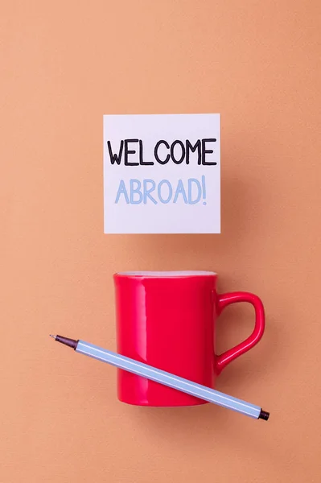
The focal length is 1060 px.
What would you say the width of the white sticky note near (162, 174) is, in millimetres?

77

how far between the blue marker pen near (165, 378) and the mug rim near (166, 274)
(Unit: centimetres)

7.5

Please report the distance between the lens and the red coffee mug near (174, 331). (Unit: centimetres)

69.1

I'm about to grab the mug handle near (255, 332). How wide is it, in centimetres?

3.3

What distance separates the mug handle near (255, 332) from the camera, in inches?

28.2

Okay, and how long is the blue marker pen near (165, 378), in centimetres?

15.2

